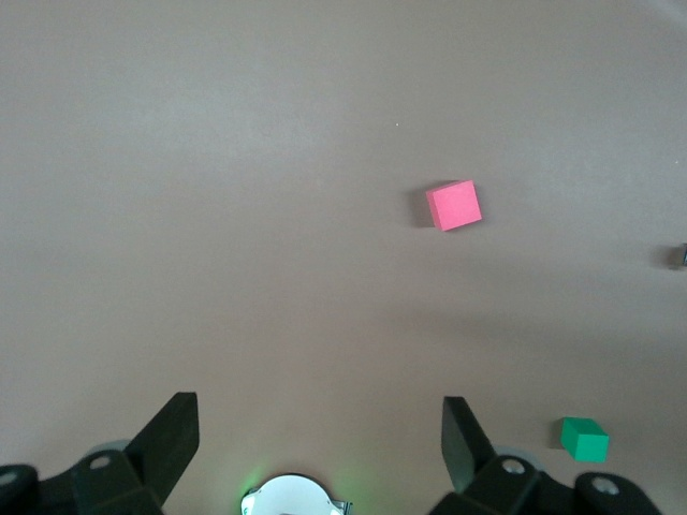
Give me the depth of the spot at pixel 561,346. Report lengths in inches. Around 27.5 inches
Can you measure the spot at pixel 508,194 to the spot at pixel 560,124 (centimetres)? Around 12.9 centimetres
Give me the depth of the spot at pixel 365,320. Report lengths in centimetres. Around 70.4 centimetres
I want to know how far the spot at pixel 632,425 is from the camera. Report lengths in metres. Around 0.721 metres
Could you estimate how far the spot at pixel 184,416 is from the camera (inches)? Around 5.4 inches
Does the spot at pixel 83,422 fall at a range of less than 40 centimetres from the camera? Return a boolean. False
